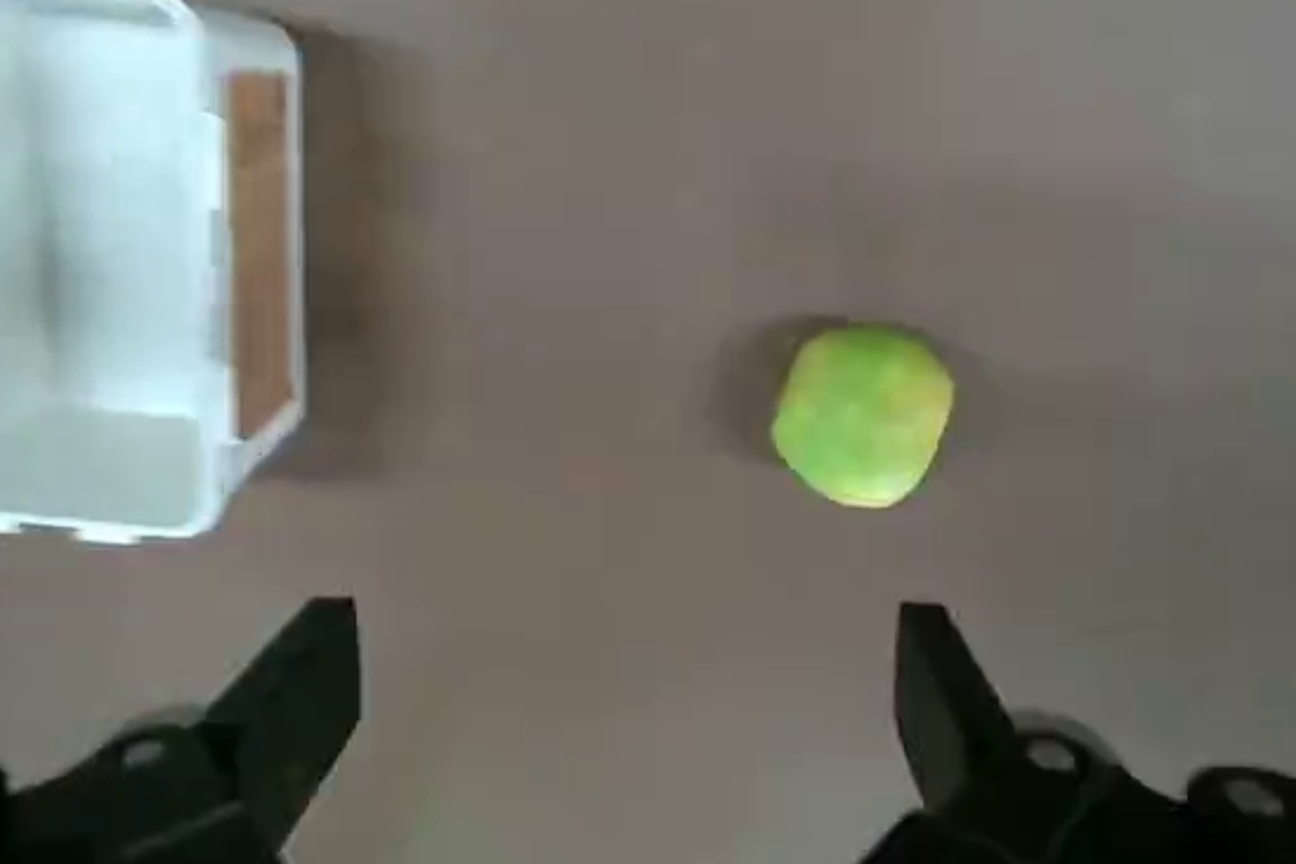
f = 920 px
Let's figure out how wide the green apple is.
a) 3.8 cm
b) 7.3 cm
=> b
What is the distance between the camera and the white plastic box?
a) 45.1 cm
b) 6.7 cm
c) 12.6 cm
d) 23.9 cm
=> a
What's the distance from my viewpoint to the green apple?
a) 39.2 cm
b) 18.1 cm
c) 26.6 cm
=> a
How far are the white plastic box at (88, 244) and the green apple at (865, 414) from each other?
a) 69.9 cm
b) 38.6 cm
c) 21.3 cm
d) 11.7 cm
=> b
